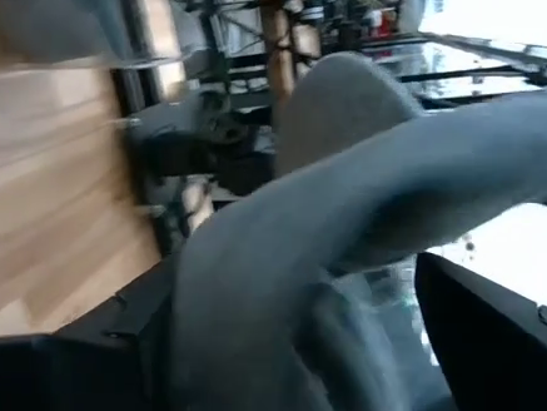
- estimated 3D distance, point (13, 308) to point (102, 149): 190 mm
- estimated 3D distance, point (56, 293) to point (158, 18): 395 mm
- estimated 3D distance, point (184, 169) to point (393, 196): 445 mm
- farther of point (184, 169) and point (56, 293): Point (184, 169)
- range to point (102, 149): 461 mm
